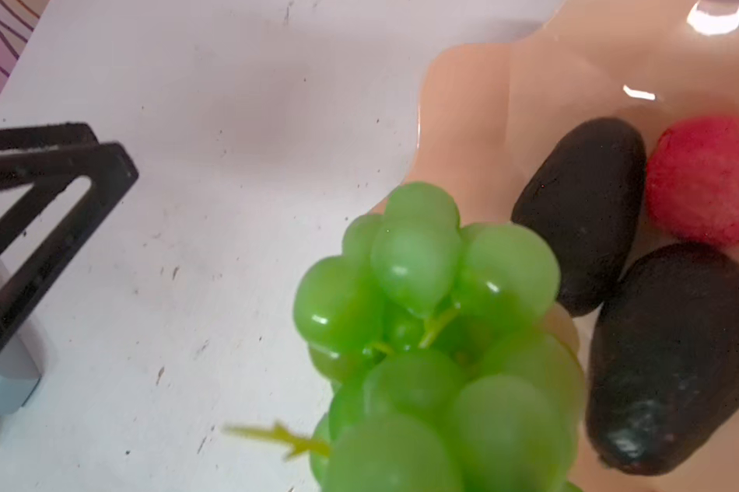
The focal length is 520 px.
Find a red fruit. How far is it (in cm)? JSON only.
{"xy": [712, 156], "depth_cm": 21.4}
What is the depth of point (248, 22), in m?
0.424
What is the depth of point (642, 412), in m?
0.187
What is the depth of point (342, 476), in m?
0.066
